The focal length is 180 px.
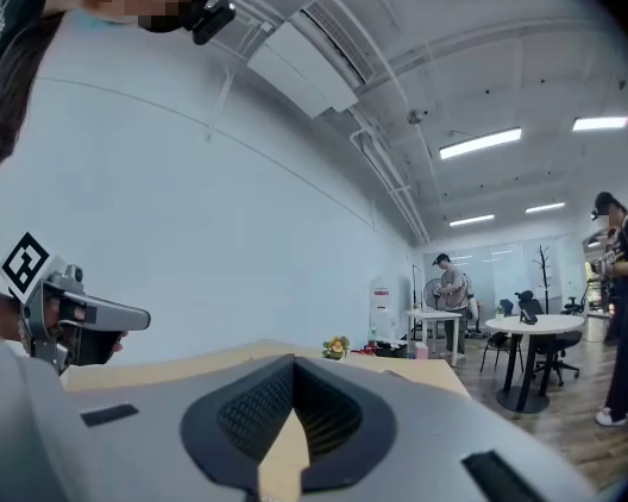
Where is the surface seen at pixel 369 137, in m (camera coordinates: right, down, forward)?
(0.733, -1.462, 2.100)

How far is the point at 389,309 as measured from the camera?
2367 mm

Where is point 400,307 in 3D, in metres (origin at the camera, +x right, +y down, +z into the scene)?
(2.001, 1.266, 3.846)

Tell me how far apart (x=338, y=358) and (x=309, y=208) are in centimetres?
146.1

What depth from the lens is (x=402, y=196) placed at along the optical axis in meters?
3.360

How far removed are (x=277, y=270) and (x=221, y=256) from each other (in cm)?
45.2

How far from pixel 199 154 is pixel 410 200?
3596 millimetres

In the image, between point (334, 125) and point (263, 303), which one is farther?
point (334, 125)

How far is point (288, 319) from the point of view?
132.9 centimetres

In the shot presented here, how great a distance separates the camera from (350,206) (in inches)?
100.29

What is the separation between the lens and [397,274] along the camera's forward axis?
394.5 cm

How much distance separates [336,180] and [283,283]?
1.678 meters

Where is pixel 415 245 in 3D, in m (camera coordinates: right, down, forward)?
(3.350, -0.205, 5.589)

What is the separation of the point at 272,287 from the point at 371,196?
2.878 m

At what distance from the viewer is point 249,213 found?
1226mm

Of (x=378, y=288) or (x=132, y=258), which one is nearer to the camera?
(x=132, y=258)

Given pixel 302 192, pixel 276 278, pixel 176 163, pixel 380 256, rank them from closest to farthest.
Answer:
pixel 176 163, pixel 276 278, pixel 302 192, pixel 380 256

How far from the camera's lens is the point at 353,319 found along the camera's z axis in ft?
6.912

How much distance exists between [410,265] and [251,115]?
207.65 inches

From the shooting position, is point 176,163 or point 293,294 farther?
point 293,294

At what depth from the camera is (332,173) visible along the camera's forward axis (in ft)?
7.667

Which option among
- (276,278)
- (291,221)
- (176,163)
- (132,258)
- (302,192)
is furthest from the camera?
(302,192)

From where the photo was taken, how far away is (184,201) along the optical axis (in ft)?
2.882
